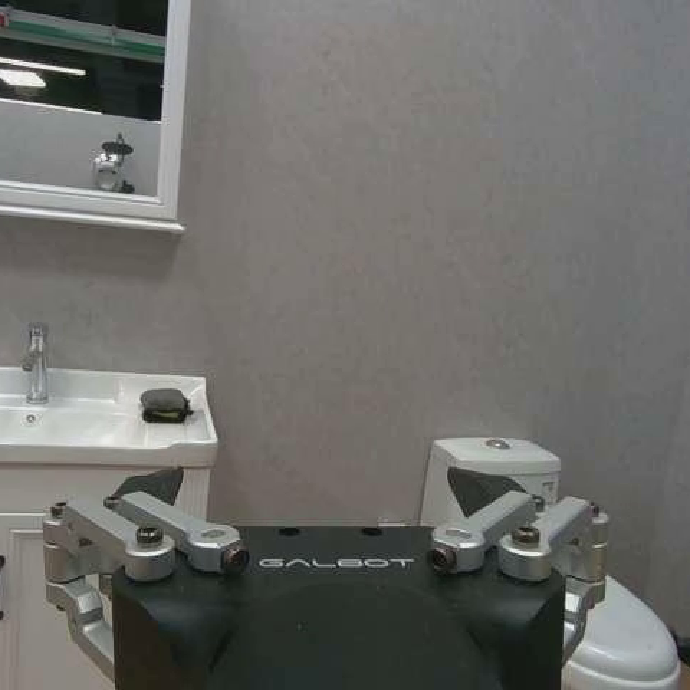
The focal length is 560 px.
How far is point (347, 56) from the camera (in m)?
1.416
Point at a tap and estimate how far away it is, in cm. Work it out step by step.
Location: (35, 360)
Edges: (35, 322), (35, 403)
Apparent size = 403 - 322 = 81 px
Physical size: about 19.2 cm
Depth = focal length * physical size / apparent size = 560 * 19.2 / 81 = 132.7 cm
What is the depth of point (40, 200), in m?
1.213
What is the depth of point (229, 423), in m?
1.499
